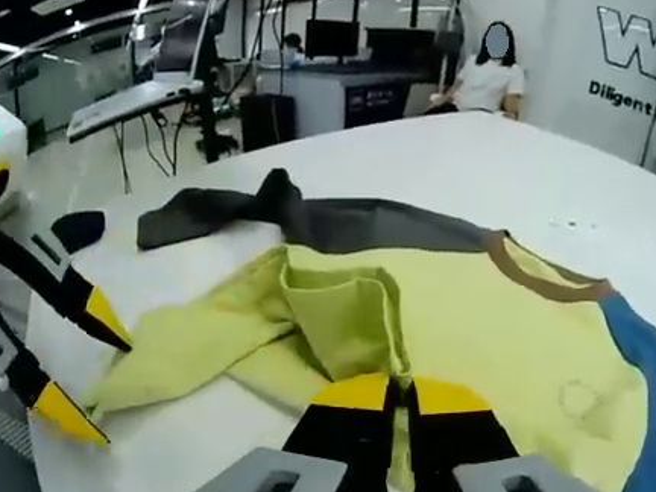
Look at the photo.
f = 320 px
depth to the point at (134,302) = 249 mm
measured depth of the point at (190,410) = 170 mm
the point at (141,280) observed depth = 275 mm
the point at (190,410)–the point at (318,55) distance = 2828 mm
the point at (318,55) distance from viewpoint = 2415 mm
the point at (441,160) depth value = 499 mm
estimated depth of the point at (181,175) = 480 mm
